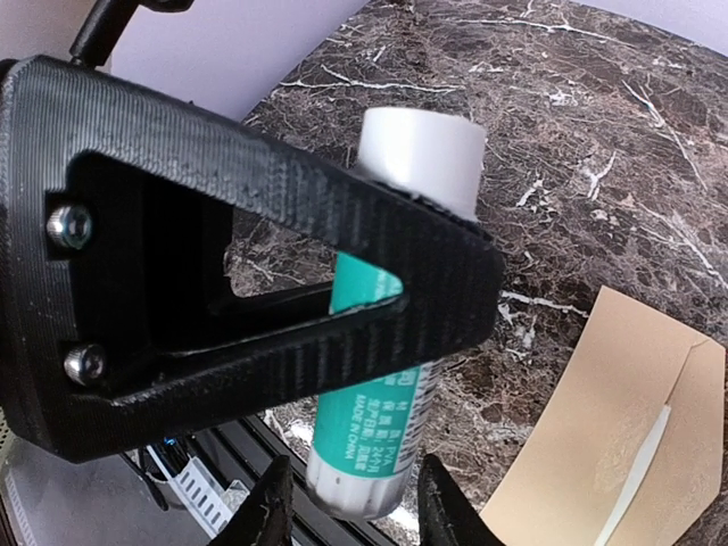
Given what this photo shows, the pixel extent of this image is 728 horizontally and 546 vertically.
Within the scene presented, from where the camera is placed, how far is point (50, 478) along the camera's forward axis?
39.4 cm

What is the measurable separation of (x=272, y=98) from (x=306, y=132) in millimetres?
125

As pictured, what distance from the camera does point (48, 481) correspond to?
0.39 meters

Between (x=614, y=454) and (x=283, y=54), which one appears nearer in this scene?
(x=614, y=454)

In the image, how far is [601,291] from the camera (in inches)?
10.84

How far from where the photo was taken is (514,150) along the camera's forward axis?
36.2cm

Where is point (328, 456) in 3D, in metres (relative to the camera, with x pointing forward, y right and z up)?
(0.072, -0.005, -0.036)

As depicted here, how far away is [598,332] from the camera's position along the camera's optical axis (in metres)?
0.26

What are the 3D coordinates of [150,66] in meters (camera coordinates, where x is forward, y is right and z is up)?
(0.428, -0.274, 0.280)

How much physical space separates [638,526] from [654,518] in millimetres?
13

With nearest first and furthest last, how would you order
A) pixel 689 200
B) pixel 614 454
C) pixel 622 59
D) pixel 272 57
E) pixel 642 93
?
pixel 614 454, pixel 689 200, pixel 642 93, pixel 622 59, pixel 272 57

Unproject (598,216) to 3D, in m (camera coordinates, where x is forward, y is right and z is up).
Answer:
(0.304, 0.223, 0.052)

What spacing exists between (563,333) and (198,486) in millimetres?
360

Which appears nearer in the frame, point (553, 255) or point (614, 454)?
point (614, 454)

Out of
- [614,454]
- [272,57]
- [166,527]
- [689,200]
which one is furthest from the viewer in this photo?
[272,57]

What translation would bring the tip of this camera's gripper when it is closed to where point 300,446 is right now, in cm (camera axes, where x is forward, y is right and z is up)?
(21.9, -4.6, -9.7)

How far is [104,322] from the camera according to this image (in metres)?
0.05

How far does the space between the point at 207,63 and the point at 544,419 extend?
590mm

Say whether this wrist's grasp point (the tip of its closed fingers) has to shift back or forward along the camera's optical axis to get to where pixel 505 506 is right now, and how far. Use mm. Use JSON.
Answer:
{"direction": "forward", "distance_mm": 144}

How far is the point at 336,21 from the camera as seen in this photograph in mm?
590

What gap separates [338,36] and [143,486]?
2.272 feet

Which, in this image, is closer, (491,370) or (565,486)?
(565,486)

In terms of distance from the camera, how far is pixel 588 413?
24.2cm

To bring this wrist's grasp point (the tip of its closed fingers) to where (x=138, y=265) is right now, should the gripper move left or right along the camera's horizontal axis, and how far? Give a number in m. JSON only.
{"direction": "left", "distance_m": 0.036}

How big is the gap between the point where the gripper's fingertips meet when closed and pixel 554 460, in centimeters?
22.3

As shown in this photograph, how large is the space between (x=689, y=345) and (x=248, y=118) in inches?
23.72

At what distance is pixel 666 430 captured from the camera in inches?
8.21
